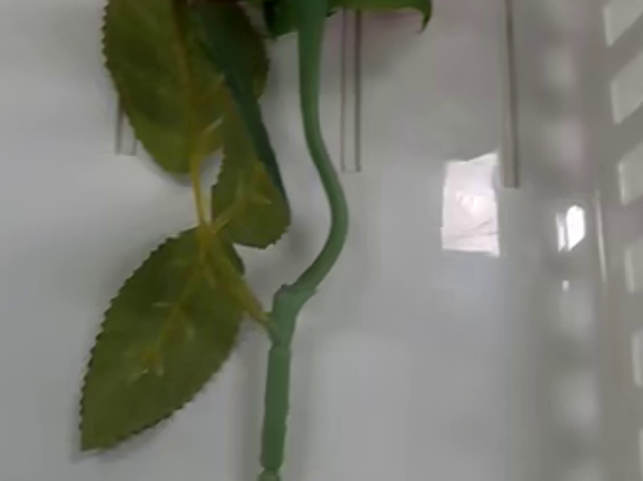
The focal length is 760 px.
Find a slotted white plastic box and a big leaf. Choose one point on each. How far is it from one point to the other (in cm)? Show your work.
Slotted white plastic box: pixel (557, 391), depth ≈ 20.1 cm
Big leaf: pixel (176, 322), depth ≈ 19.0 cm
Difference across the image ≈ 10.0 cm
Depth difference = 20.1 - 19.0 = 1.1 cm
Straight-line distance = sqrt(difference across the image^2 + depth difference^2) = sqrt(10.0^2 + 1.1^2) = 10.1 cm
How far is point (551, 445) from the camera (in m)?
0.197
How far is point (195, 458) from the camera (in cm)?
18.6
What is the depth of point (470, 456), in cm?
19.4
